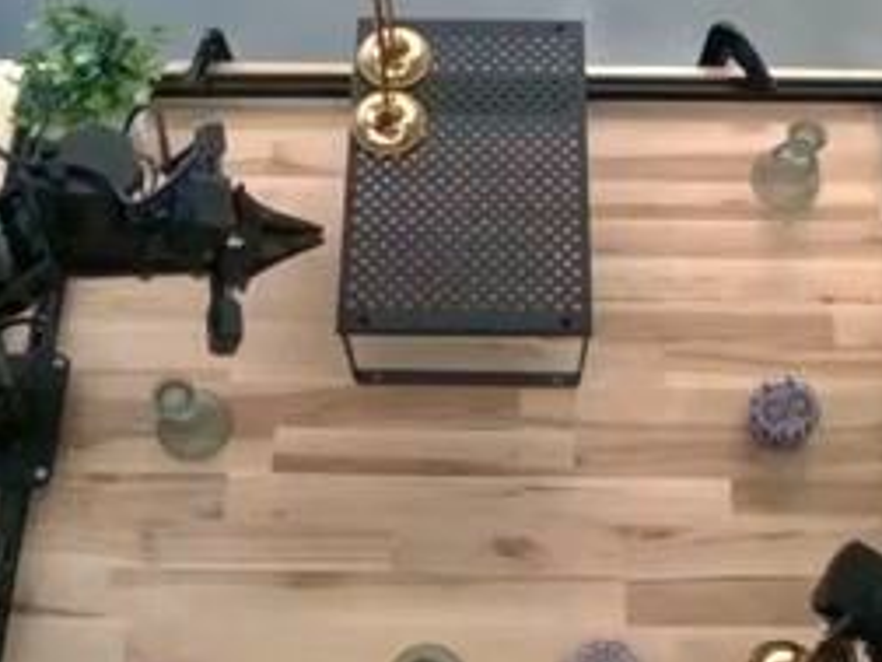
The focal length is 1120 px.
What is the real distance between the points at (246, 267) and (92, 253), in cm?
11.4
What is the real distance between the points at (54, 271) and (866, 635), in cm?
60.7
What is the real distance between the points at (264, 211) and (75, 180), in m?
0.168
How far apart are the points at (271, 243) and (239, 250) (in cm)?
2.9
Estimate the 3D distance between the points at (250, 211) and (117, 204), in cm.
11.9
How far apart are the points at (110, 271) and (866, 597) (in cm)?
58.5
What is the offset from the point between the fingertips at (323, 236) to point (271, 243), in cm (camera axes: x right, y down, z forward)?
-3.8, 0.6, -3.1
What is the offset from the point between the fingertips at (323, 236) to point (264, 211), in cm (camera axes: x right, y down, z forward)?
-4.5, -1.9, -2.4
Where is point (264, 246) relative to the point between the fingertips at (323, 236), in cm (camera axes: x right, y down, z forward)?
-4.3, 0.9, -3.5
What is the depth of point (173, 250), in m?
0.843
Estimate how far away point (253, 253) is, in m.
0.870
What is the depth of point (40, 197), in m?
0.770
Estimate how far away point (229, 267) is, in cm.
86.4
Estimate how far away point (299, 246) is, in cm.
90.1
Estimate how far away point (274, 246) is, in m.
0.890
